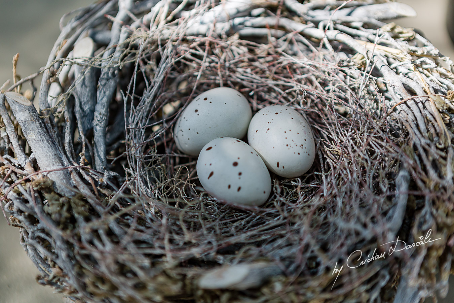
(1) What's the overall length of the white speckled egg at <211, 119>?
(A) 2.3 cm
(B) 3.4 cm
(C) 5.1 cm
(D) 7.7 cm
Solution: B
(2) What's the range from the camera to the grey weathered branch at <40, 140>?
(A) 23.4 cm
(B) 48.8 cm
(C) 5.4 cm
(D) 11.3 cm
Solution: D
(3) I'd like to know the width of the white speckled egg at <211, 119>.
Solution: 1.9 cm.
